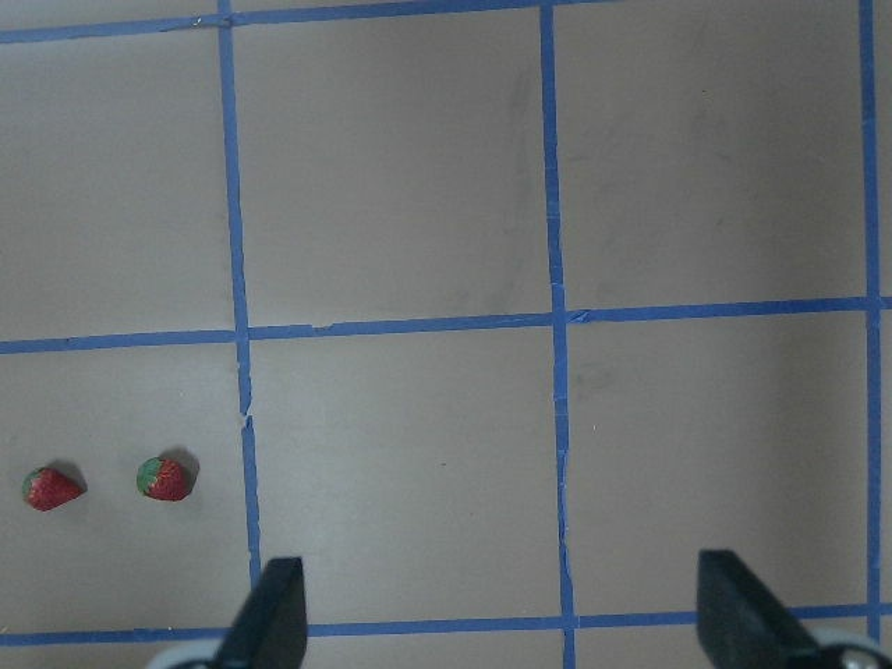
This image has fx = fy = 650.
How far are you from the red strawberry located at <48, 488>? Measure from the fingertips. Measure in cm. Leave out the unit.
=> 45.0
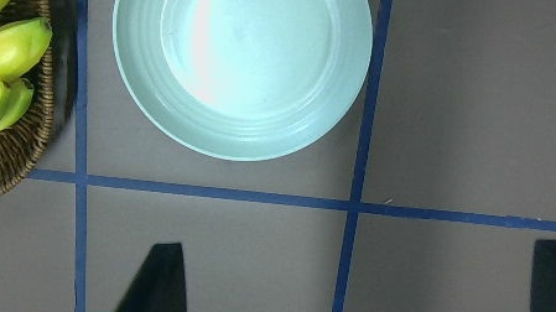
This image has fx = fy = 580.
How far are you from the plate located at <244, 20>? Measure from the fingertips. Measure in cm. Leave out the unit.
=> 32.3
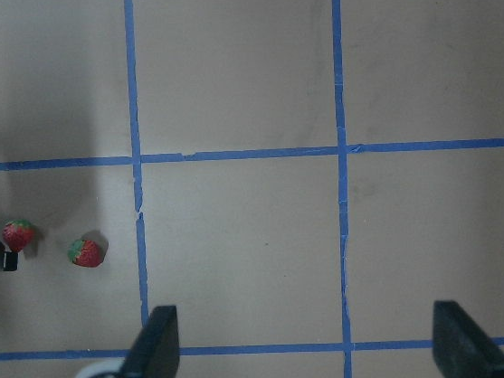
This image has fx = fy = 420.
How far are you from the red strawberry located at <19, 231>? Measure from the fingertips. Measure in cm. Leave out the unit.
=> 44.0
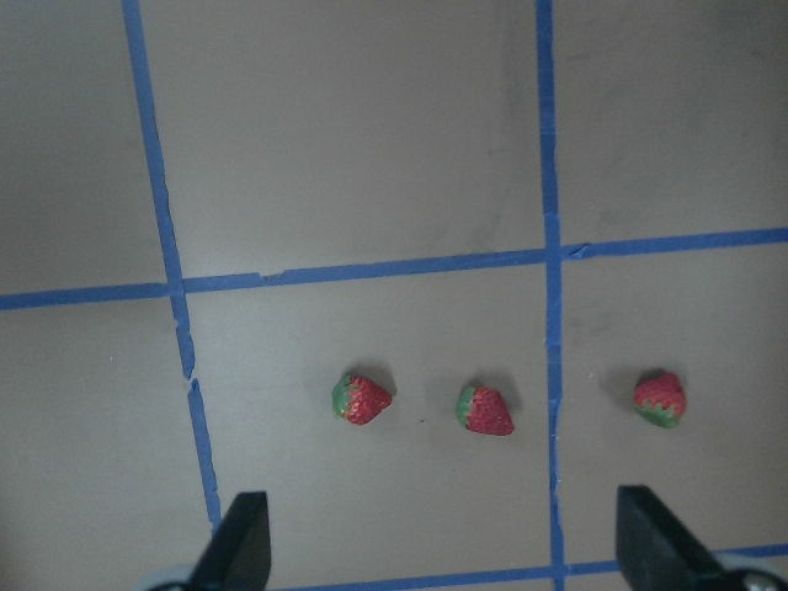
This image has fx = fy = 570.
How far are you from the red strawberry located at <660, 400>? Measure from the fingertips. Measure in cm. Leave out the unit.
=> 25.8
